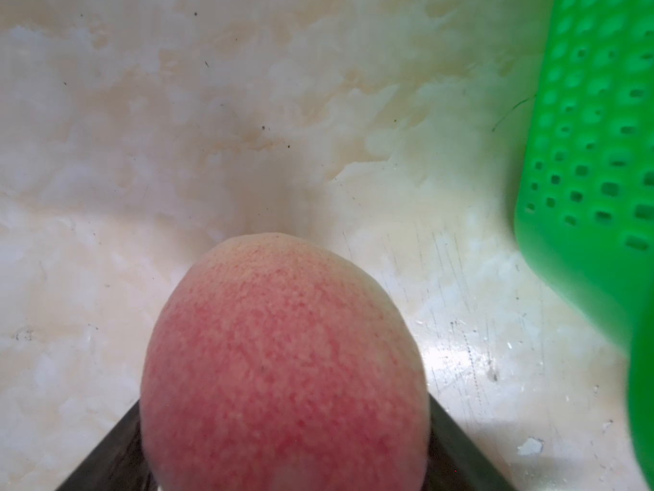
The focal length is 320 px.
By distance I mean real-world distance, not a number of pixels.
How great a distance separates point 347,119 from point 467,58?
0.05m

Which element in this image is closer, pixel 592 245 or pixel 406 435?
pixel 406 435

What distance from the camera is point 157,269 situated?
138mm

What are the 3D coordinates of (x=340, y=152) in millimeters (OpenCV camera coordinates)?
(5, -37, 136)

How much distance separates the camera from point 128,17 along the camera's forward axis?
0.361 ft

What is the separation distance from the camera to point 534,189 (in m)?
0.13

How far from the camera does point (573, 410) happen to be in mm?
189

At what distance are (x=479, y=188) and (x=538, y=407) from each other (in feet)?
0.38

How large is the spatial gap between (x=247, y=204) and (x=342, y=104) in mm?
55

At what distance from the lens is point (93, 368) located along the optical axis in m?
0.15

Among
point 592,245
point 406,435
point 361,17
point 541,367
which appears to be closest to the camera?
point 406,435

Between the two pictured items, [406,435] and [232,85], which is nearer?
[406,435]

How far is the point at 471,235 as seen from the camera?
6.07 inches

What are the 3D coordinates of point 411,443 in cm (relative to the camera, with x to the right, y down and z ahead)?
(1.7, 3.9, 7.3)

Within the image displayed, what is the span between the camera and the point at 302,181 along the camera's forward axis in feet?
0.45

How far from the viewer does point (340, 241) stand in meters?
0.15

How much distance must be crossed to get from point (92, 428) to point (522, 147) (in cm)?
24.0

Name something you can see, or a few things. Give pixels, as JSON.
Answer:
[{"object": "pink peach", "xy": [285, 363]}]
